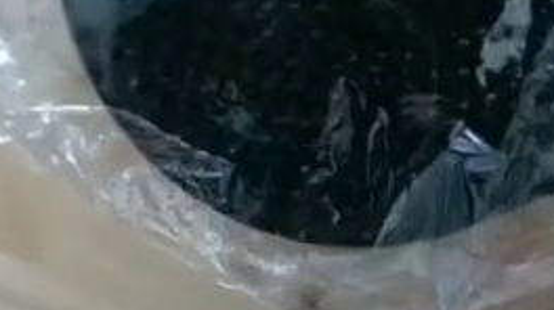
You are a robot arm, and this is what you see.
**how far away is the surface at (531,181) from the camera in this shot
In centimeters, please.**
Approximately 9.2 cm

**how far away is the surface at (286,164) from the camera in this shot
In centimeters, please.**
Approximately 9.8 cm

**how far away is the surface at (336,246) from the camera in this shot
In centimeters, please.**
Approximately 10.0 cm

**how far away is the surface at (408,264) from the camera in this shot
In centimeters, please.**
Approximately 10.1 cm

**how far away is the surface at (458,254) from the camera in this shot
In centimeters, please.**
Approximately 9.9 cm

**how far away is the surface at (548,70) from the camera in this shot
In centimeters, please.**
Approximately 8.8 cm

